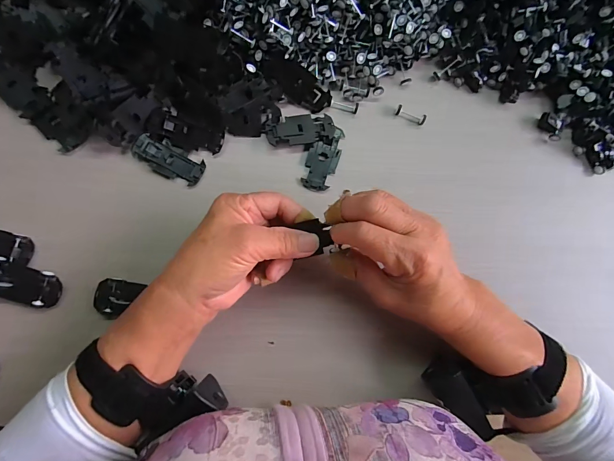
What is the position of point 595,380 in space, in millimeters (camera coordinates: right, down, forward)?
(228, 118, 263)

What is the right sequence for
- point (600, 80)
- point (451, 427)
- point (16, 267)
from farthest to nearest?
1. point (600, 80)
2. point (16, 267)
3. point (451, 427)

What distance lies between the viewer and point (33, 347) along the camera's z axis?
0.919 ft

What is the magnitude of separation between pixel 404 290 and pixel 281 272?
9.2 centimetres

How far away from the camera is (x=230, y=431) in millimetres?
211

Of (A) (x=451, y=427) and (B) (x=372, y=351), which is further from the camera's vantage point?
(B) (x=372, y=351)

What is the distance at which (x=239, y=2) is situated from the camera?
0.28m

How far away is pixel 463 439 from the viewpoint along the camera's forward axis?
0.22 meters

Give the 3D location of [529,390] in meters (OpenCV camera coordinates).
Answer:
(0.167, 0.119, 0.249)

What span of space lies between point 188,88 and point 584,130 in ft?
1.31

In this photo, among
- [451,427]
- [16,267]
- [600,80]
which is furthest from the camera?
[600,80]

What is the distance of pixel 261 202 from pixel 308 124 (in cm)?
10.7

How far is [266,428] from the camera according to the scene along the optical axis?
217 mm

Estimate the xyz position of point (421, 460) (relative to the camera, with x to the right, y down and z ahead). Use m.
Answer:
(0.068, 0.138, 0.200)

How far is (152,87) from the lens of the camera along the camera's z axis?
286mm

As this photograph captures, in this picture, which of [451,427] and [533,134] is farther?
[533,134]

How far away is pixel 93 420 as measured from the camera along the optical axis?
227 millimetres

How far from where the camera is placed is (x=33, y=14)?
0.939 ft

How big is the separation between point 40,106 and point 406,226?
326mm

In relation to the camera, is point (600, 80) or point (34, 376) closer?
point (34, 376)

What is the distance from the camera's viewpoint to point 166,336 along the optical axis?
0.766 ft

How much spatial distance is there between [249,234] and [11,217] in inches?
8.71

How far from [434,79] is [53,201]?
0.38m
